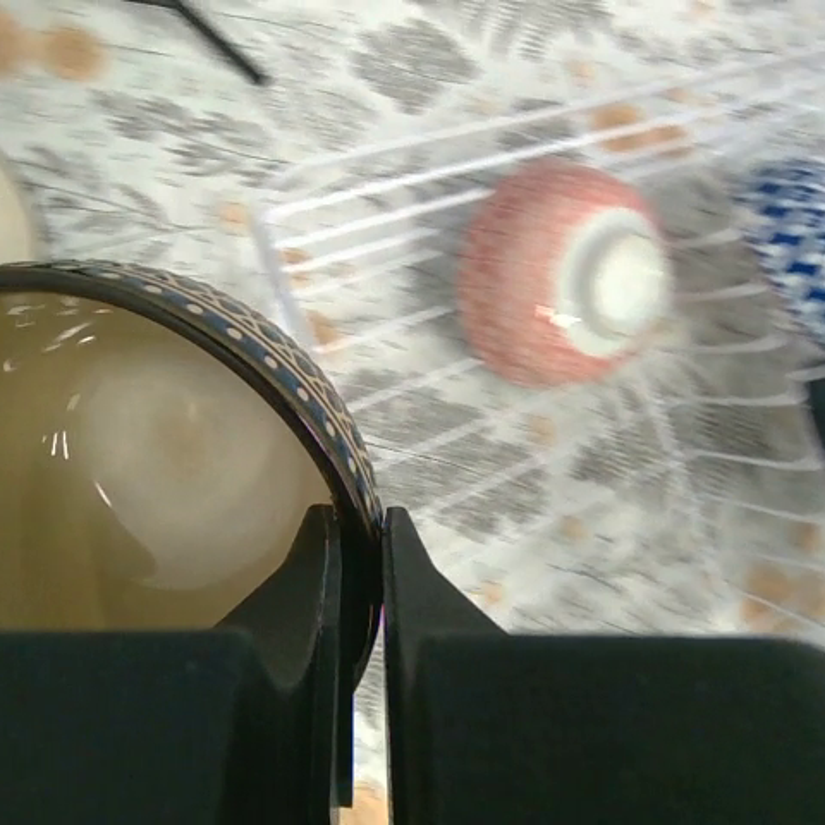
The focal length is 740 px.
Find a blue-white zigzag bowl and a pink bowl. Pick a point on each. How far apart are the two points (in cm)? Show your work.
Blue-white zigzag bowl: pixel (815, 241), depth ≈ 36.8 cm
Pink bowl: pixel (564, 277), depth ≈ 32.9 cm
Gap in the image plane ≈ 13.9 cm
Depth gap = 36.8 - 32.9 = 3.9 cm
Distance = √(gap in the image plane² + depth gap²) = √(13.9² + 3.9²) = 14.4 cm
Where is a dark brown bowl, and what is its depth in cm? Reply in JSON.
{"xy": [76, 454], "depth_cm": 17.4}
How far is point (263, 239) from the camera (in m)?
0.374
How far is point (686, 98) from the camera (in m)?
0.483
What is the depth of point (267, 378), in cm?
12.3
